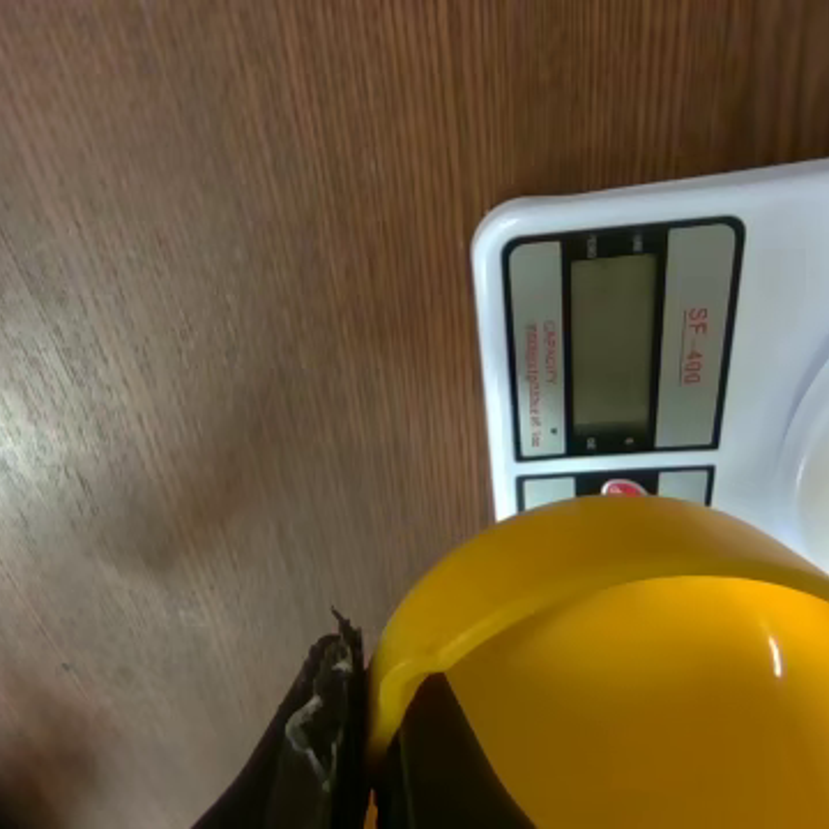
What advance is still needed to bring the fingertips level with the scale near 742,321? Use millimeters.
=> 107
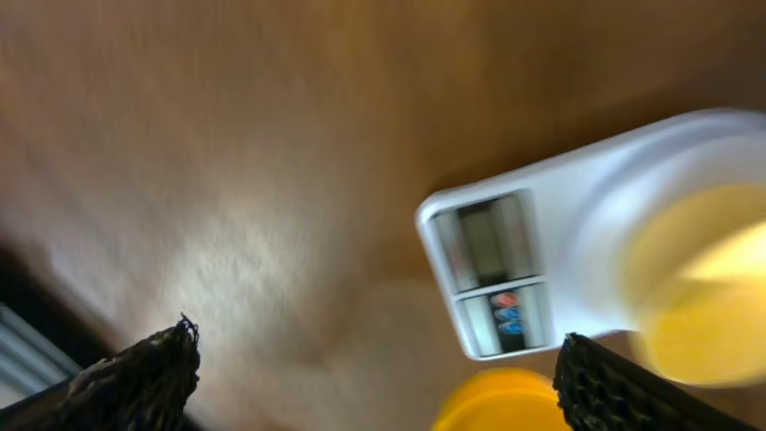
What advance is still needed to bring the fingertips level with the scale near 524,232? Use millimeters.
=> 137
